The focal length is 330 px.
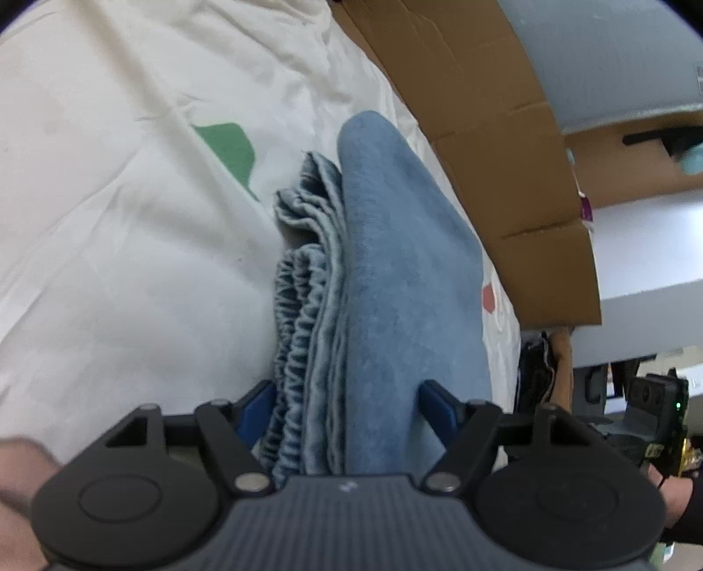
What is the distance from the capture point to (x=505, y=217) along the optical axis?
1.563 ft

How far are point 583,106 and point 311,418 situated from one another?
599mm

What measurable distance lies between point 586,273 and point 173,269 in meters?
0.579

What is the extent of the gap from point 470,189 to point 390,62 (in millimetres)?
240

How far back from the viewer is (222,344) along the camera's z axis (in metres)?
0.119

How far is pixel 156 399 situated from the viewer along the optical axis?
3.65 inches

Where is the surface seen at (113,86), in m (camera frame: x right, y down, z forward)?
(-0.097, -0.089, 0.082)

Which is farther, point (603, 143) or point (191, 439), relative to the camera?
point (603, 143)

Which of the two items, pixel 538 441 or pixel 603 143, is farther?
pixel 603 143

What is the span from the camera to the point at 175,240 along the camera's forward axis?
0.106m

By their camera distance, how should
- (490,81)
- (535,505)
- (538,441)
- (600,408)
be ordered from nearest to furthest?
(535,505), (538,441), (490,81), (600,408)

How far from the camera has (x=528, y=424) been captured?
0.256 ft

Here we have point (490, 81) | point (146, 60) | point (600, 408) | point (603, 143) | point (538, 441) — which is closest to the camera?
point (538, 441)

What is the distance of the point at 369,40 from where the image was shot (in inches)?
14.33

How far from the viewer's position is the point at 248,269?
5.26 inches

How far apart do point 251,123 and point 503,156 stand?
1.355ft

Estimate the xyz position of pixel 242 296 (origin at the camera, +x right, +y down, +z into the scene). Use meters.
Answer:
(-0.044, -0.002, 0.130)

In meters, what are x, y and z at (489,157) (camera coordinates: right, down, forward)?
(0.217, -0.222, 0.423)

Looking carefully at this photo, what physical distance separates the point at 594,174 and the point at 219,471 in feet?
2.845

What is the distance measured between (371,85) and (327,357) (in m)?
0.284

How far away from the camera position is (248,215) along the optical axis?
0.135 metres

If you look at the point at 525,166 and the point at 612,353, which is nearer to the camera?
the point at 525,166

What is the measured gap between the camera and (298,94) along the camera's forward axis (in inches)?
7.15
